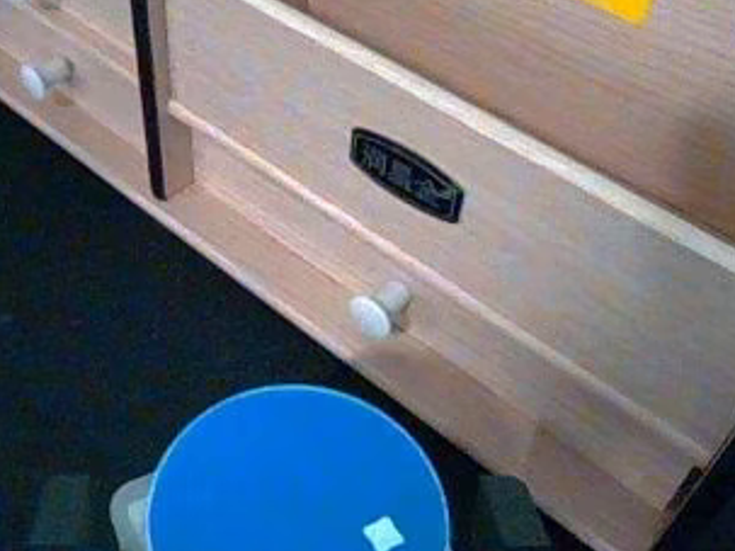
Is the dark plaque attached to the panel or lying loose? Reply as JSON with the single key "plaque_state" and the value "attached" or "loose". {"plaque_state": "attached"}
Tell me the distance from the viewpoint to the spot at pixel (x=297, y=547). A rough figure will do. ~169 millimeters
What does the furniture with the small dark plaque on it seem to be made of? It seems to be made of light-coloured wood or a wood-look board.
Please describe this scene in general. A piece of pale wooden furniture with round whitish knobs and a small dark plaque runs diagonally across the view. Below it is a very dark area, and a round blue shape with a small pale mark sits at the bottom edge. Part of a yellow patch is visible near the top right.
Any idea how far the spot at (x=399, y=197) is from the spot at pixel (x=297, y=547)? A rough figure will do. ~83 millimeters
